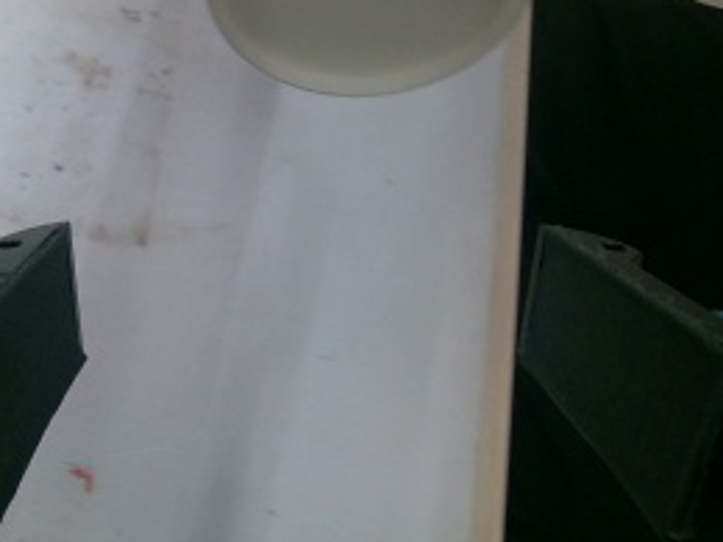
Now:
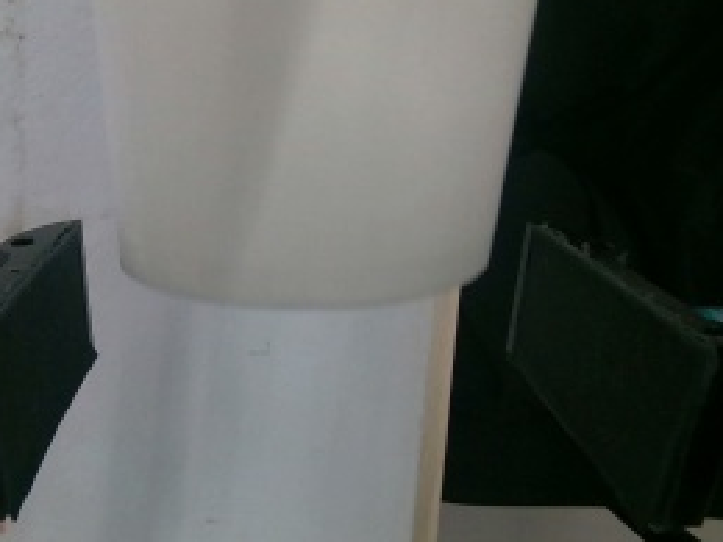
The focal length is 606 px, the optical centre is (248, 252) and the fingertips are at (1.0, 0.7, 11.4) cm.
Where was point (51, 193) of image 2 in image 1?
[173, 207]
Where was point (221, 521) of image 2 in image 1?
[282, 514]
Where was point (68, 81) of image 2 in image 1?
[197, 129]
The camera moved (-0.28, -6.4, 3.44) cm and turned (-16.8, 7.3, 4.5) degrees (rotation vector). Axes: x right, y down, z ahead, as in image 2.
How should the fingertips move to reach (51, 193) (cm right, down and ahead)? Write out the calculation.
In image 1: (173, 207)
Lens distortion: small
Corrected for the turn = (173, 207) rotated by (16.8, -7.3, -4.5) degrees = (73, 25)
Shift in y = 25 - 193 = -168 px
Pixels from centre = 25 - 252 = -227 px
Depth = (focal length * move down - pixels from centre * move ahead) / shift = (606 * (-6.4) - (-227) * 3.44) / (-168) = (-3878.4 - (-780.88)) / (-168) = -3097.52 / (-168) = 18.4 cm
Right of the camera = (x - centre x) * depth / focal length = (51 - 248) * 18.4 / 606 = -6.0 cm
Down from the camera = (y - centre y) * depth / focal length = (193 - 252) * 18.4 / 606 = -1.8 cm
From the fingertips = (right, down, depth) - fingertips = (-6.0, -1.8, 18.4) - (1.0, 0.7, 11.4) = (-7.0, -2.5, 7.0) cm
Between the fingers? no
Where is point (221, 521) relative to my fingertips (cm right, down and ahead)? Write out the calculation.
In image 1: (282, 514)
Lens distortion: small
Corrected for the turn = (282, 514) rotated by (16.8, -7.3, -4.5) degrees = (217, 322)
Shift in y = 322 - 521 = -199 px
Pixels from centre = 322 - 252 = 70 px
Depth = (focal length * move down - pixels from centre * move ahead) / shift = (606 * (-6.4) - 70 * 3.44) / (-199) = (-3878.4 - 240.8) / (-199) = -4119.2 / (-199) = 20.7 cm
Right of the camera = (x - centre x) * depth / focal length = (221 - 248) * 20.7 / 606 = -0.9 cm
Down from the camera = (y - centre y) * depth / focal length = (521 - 252) * 20.7 / 606 = 9.2 cm
From the fingertips = (right, down, depth) - fingertips = (-0.9, 9.2, 20.7) - (1.0, 0.7, 11.4) = (-1.9, 8.5, 9.3) cm
Between the fingers? no
